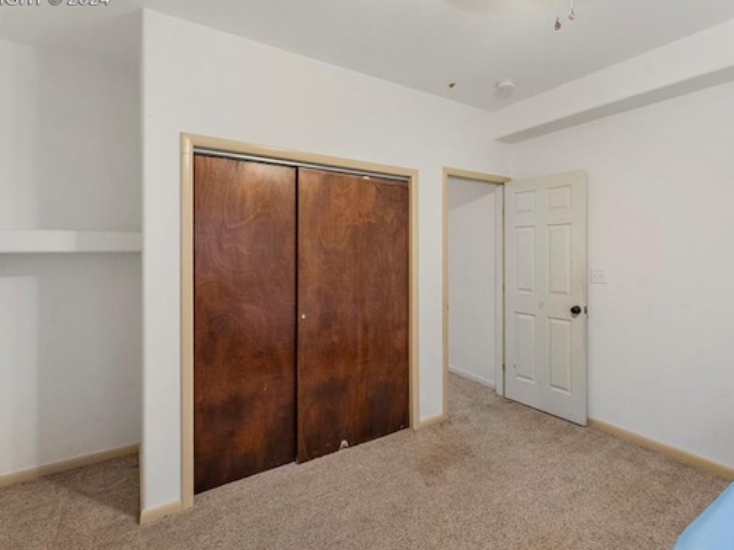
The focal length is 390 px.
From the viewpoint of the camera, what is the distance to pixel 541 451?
2584 mm

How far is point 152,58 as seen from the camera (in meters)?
2.08

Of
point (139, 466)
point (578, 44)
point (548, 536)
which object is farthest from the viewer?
point (139, 466)

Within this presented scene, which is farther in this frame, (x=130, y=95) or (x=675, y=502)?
(x=130, y=95)

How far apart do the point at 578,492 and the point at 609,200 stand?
2.02 m

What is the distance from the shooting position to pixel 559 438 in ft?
9.05

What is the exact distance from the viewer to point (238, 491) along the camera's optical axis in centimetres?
231

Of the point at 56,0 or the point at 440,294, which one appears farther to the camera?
the point at 440,294

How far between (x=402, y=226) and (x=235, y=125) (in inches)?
52.0

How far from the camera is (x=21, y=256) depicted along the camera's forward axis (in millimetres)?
2477

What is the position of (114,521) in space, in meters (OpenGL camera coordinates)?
(-1.25, -1.24, -2.10)

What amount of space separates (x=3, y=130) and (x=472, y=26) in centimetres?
279

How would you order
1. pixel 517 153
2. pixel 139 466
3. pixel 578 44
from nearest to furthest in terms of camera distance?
pixel 578 44
pixel 139 466
pixel 517 153

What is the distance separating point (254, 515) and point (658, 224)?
3072 millimetres

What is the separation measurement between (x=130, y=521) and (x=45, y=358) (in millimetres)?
1165

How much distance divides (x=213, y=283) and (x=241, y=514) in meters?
1.23

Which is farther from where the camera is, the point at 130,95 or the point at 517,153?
the point at 517,153

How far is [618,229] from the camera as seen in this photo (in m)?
2.73

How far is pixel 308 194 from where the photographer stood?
2.56 meters

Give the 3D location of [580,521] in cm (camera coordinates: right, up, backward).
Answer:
(108, -124, -190)

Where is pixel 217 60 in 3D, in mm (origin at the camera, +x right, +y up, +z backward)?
(-831, 1219, -2239)

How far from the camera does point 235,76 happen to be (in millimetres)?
2293

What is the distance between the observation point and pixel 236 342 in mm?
2379
